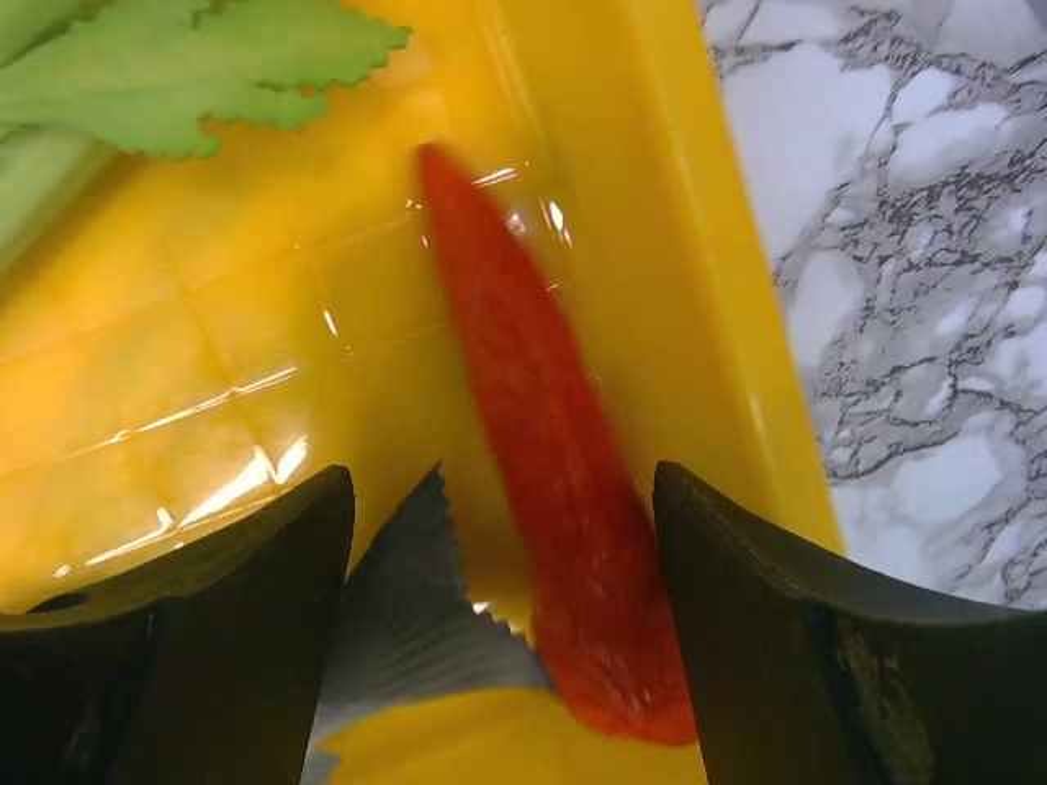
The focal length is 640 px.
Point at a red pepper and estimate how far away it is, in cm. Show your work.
Pixel: (491, 295)
Endpoints: (490, 197), (634, 736)
Apparent size = √((634 - 490)² + (736 - 197)²) = 558 px
Actual size ≈ 12.0 cm
Distance from the camera = focal length · actual size / apparent size = 640 · 12.0 / 558 = 13.8 cm
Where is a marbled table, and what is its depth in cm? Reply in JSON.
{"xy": [916, 246], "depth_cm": 16.7}
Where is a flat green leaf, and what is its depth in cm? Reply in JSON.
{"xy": [180, 74], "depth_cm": 11.4}
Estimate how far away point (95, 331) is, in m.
0.144
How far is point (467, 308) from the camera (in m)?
0.139
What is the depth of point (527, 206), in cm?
15.1
